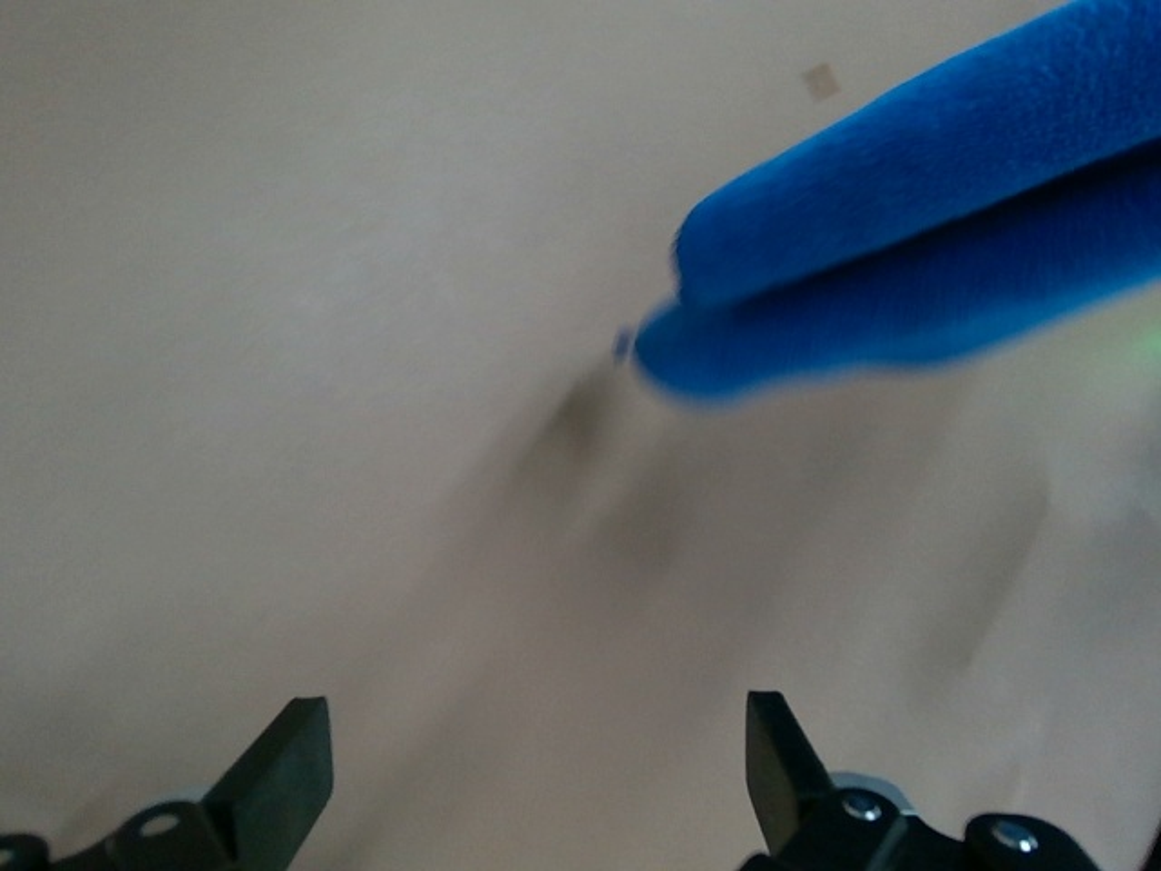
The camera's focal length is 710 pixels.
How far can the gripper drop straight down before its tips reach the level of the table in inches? approx. 9.3 in
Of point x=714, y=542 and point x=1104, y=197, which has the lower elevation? point x=714, y=542
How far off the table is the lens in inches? approx. 15.5 in
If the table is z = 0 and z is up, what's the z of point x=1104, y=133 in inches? approx. 11.7 in
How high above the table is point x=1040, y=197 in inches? approx. 11.0 in
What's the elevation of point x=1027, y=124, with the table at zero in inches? approx. 11.3 in
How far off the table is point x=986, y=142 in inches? approx. 11.0 in
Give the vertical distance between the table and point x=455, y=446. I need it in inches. approx. 0.0 in
